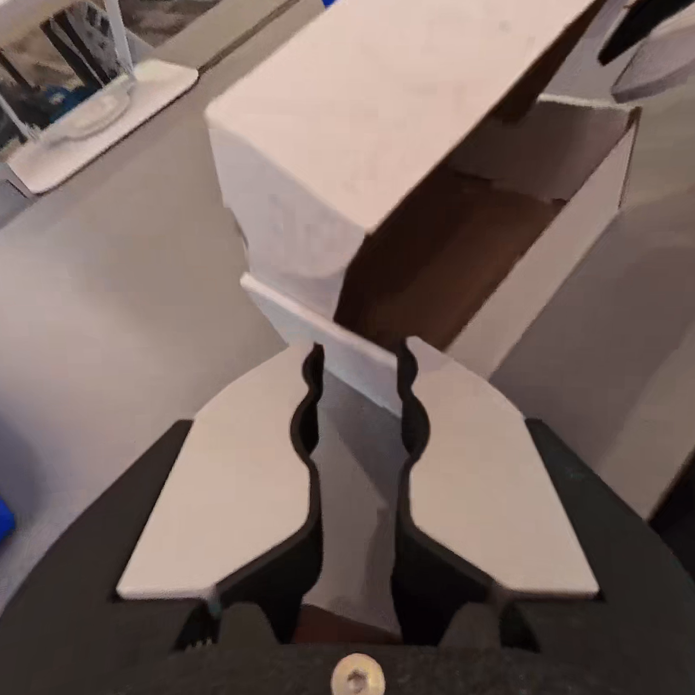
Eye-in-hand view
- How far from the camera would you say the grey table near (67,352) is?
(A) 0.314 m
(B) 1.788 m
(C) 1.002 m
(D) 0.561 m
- A
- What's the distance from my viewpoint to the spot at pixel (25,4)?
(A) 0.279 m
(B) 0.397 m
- B
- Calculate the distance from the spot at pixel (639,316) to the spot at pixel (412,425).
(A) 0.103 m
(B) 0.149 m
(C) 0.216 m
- B
